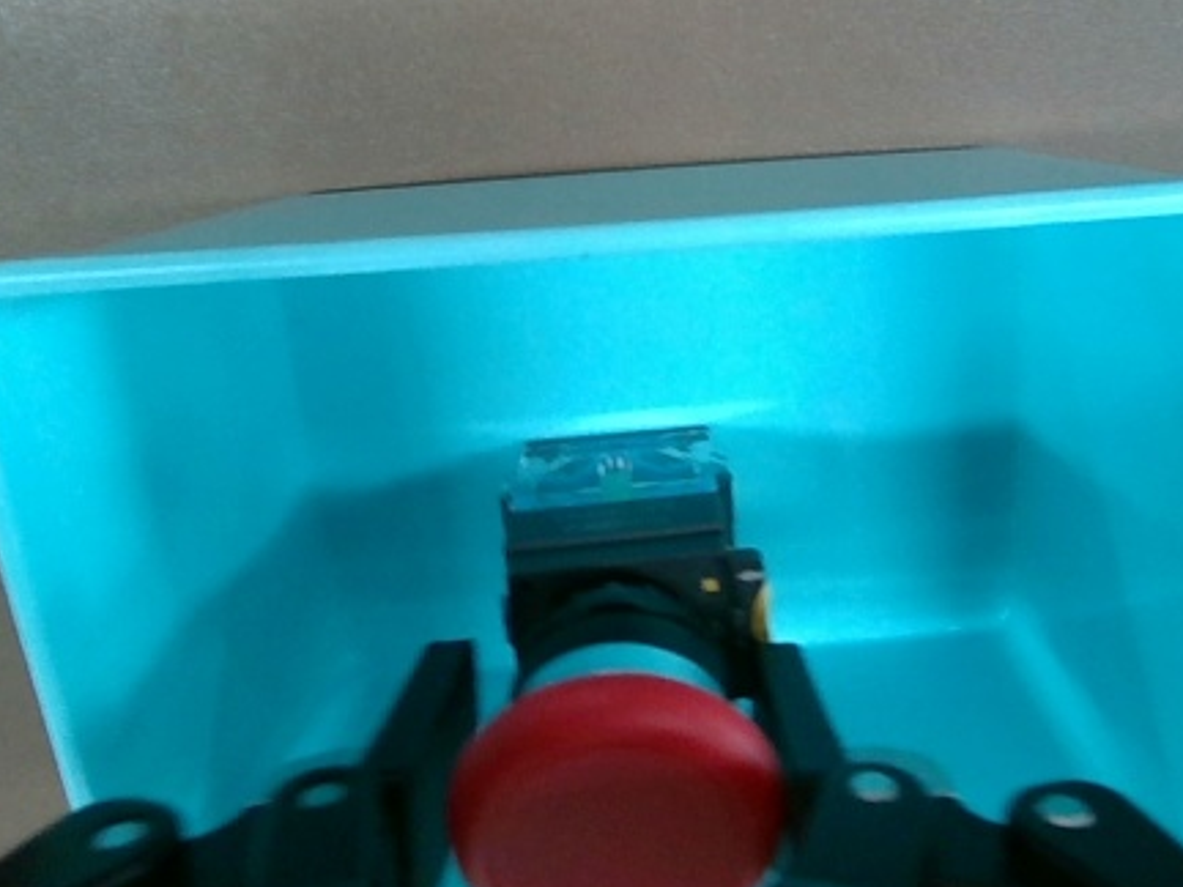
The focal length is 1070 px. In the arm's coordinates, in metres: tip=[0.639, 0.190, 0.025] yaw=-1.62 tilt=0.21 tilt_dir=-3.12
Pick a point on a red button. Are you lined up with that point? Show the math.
Red button: pixel (625, 822)
Where the gripper would land: (627, 561)
Gap right in the image ≈ 0.003 m
Gap up in the image ≈ 0.017 m (as if seen from straight overhead; perspective puts the point's pixel below the landing spot)
Image right, in the arm's axes = (cos(yaw), sin(yaw)) = (cos(-1.62), sin(-1.62)) = (-0.049, -0.999)
Image up, in the arm's axes = (-sin(yaw), cos(yaw)) = (0.999, -0.049)
Move = gap right * image right + gap up * image up = 0.003 * (-0.049, -0.999) + 0.017 * (0.999, -0.049) = (0.017, -0.004) m
New position = tip + move = (0.639, 0.190) + (0.017, -0.004) = (0.656, 0.186) m
Length of the move = sqrt(0.017^2 + (-0.004)^2) = 0.017 m
Lined up (within 0.02 m)? 0.017 < 0.02, so yes
